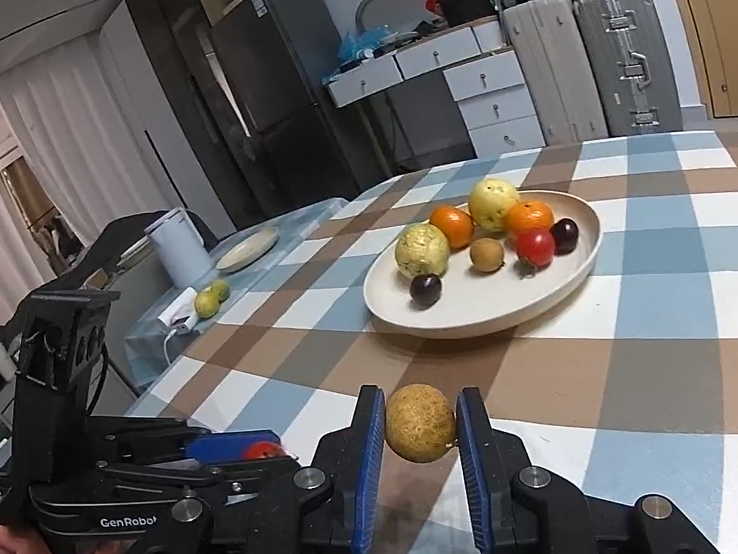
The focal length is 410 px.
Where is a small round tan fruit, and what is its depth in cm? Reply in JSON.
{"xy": [421, 422], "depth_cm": 12.5}
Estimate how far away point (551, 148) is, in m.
0.55
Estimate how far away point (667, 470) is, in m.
0.15
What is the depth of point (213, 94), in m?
2.28
